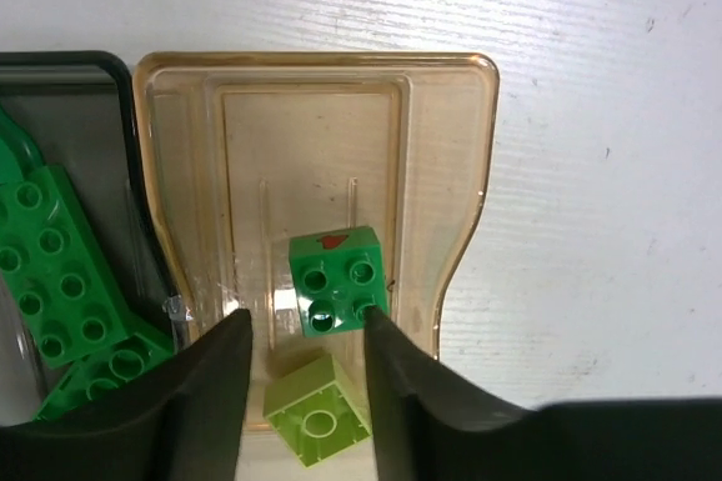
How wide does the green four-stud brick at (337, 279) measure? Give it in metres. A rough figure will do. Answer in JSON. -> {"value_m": 0.03}
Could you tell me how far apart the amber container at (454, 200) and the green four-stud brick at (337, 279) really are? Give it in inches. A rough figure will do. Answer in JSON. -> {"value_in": 2}
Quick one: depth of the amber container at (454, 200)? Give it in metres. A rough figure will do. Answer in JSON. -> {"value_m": 0.19}
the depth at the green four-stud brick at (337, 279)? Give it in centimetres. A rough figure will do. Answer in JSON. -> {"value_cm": 17}
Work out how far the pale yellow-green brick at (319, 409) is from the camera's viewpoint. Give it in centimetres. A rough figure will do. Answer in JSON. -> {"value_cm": 19}
